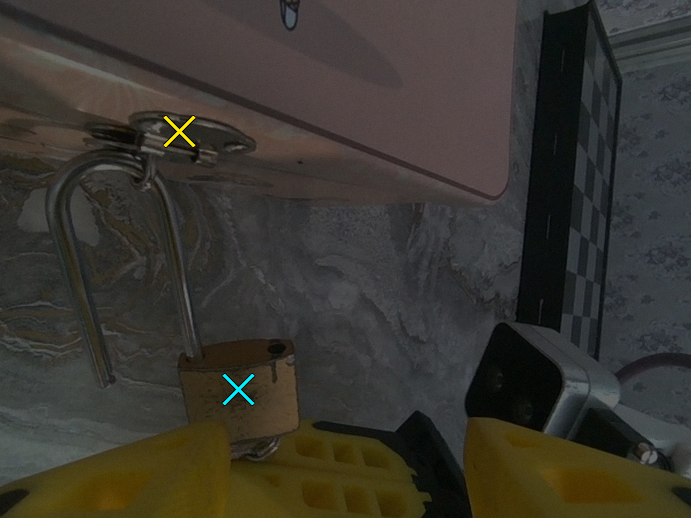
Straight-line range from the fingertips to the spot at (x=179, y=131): 68mm.
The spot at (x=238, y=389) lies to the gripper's left.
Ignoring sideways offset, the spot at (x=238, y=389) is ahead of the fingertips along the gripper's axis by 22mm.
